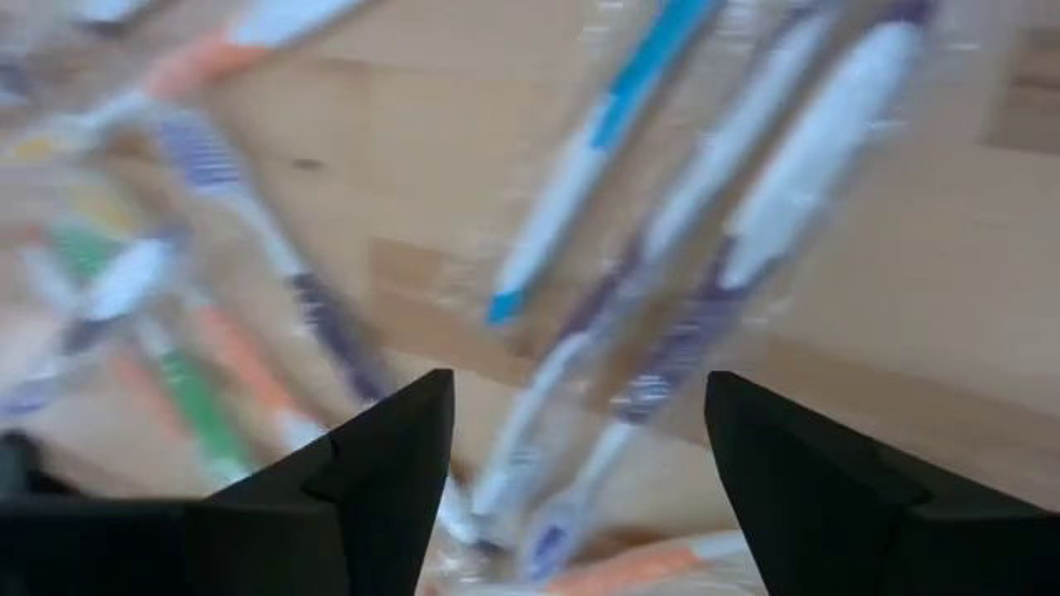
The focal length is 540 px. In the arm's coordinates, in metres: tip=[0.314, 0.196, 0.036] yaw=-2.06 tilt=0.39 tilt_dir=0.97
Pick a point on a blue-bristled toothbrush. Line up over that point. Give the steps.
Blue-bristled toothbrush: pixel (505, 482)
Where the gripper would land: (630, 321)
Gap right in the picture ≈ -0.036 m
Gap up in the picture ≈ -0.058 m
Picture right, in the arm's axes = (cos(yaw), sin(yaw)) = (cos(-2.06), sin(-2.06)) = (-0.470, -0.883)
Picture up, in the arm's axes = (-sin(yaw), cos(yaw)) = (0.883, -0.470)
Move = gap right × picture right + gap up × picture up = -0.036 × (-0.470, -0.883) + (-0.058) × (0.883, -0.470) = (-0.034, 0.059) m
Target = tip + move = (0.314, 0.196) + (-0.034, 0.059) = (0.280, 0.255) m
Distance to move = √((-0.034)² + 0.059²) = 0.068 m
Lined up already (within 0.02 m)? 0.068 ≥ 0.02, so no
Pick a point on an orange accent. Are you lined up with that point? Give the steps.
Orange accent: pixel (211, 57)
Where the gripper would land: (630, 321)
Gap right in the picture ≈ -0.138 m
Gap up in the picture ≈ 0.073 m
Picture right, in the arm's axes = (cos(yaw), sin(yaw)) = (cos(-2.06), sin(-2.06)) = (-0.470, -0.883)
Picture up, in the arm's axes = (-sin(yaw), cos(yaw)) = (0.883, -0.470)
Move = gap right × picture right + gap up × picture up = -0.138 × (-0.470, -0.883) + 0.073 × (0.883, -0.470) = (0.129, 0.088) m
Target = tip + move = (0.314, 0.196) + (0.129, 0.088) = (0.443, 0.284) m
Distance to move = √(0.129² + 0.088²) = 0.156 m
Lined up (within 0.02 m)? 0.156 ≥ 0.02, so no
